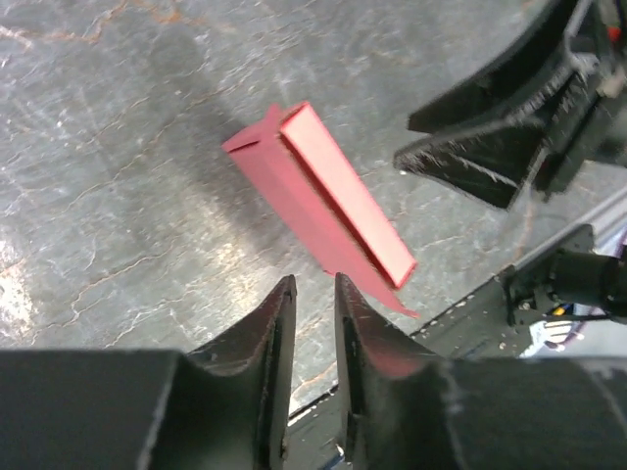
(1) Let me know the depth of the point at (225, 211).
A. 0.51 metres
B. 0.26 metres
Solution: B. 0.26 metres
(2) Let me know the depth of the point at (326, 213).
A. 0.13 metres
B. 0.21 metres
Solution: B. 0.21 metres
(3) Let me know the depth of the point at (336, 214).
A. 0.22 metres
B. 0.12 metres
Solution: A. 0.22 metres
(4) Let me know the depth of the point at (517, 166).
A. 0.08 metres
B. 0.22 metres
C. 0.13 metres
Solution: B. 0.22 metres
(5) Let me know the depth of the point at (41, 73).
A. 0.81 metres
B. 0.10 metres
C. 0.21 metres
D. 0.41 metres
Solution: C. 0.21 metres
